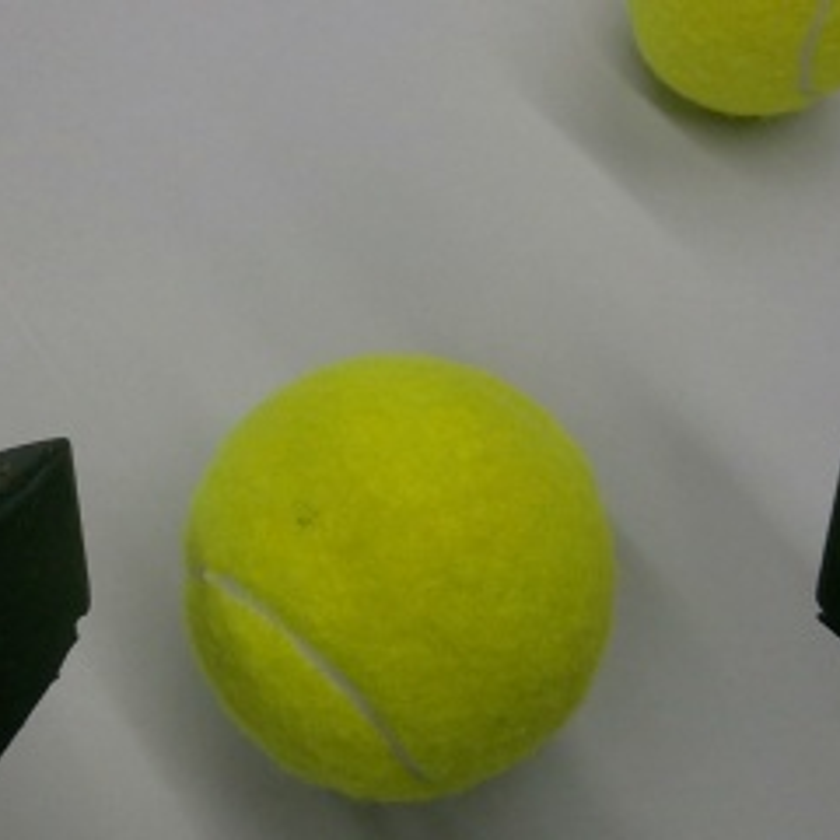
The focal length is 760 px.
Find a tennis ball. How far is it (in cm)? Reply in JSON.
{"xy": [400, 568], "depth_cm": 8.8}
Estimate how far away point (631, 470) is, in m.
0.164
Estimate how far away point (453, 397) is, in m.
0.101
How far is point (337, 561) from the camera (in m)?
0.090
